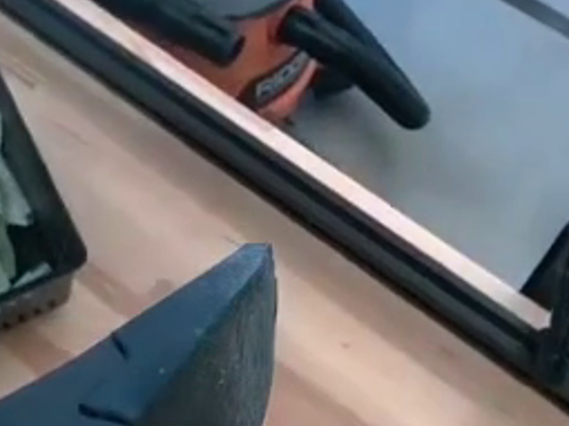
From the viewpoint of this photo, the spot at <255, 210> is 41.1 centimeters away.
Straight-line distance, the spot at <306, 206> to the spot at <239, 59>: 80.2 centimeters.
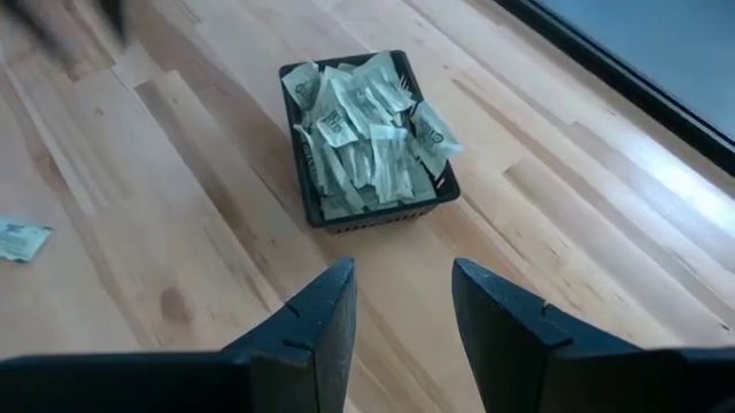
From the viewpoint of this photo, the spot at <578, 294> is 30.0 centimeters away.
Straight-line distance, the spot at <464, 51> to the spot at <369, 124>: 19.6 centimeters.
